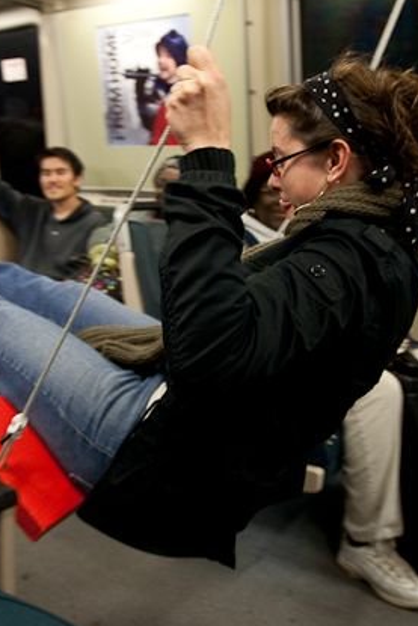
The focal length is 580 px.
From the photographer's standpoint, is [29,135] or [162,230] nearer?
[162,230]

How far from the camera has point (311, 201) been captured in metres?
1.12

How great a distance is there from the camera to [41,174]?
321 cm

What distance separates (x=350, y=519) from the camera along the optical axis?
2049 millimetres

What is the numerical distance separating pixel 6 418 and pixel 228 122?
84 cm

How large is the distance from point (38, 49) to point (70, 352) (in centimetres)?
347

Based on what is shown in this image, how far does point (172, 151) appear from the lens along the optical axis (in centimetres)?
356

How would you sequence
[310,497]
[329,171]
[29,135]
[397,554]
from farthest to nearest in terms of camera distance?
[29,135] → [310,497] → [397,554] → [329,171]

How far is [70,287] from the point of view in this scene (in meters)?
1.84

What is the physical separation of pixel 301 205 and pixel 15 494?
2.71 feet

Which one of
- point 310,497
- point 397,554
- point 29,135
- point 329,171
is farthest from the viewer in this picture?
point 29,135

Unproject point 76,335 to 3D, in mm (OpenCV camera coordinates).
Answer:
(-362, 50, 1591)

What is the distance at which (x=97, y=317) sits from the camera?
1.75m

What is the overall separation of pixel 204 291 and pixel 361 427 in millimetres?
1273

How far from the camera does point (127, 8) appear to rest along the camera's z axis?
11.5ft

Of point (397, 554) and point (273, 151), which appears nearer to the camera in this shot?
point (273, 151)

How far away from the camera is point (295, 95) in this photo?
1.12 metres

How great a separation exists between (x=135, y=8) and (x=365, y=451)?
9.81ft

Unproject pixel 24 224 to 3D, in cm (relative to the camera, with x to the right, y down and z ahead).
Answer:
(-113, -57, 351)

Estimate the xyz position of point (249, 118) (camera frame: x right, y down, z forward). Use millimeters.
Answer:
(233, -1130, 3197)

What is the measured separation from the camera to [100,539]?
2.34m

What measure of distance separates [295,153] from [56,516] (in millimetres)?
941
